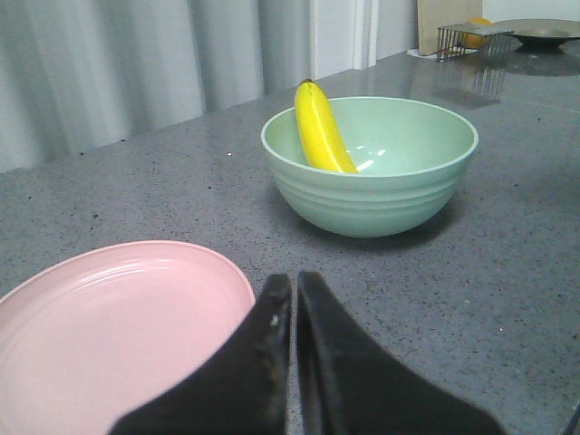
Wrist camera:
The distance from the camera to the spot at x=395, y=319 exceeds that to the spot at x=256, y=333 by 25.9 centimetres.
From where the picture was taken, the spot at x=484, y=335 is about 32.4 centimetres away.
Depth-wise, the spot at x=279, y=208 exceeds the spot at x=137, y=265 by 9.8 centimetres.
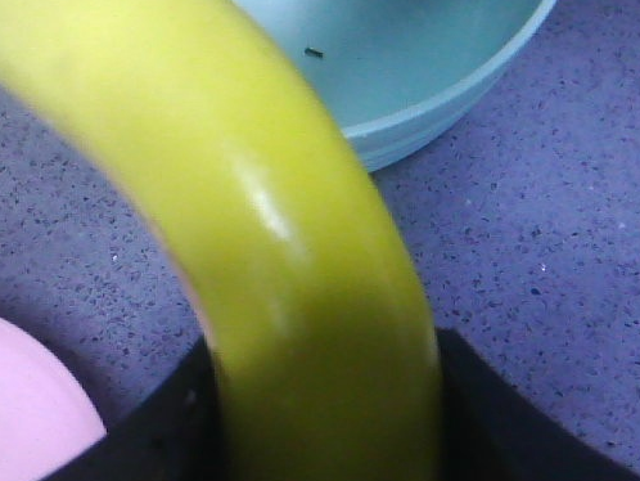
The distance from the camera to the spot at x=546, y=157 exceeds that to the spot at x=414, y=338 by 18.1 centimetres.
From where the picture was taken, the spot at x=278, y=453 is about 7.3 centimetres away.
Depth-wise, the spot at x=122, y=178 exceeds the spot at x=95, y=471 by 2.0 centimetres.
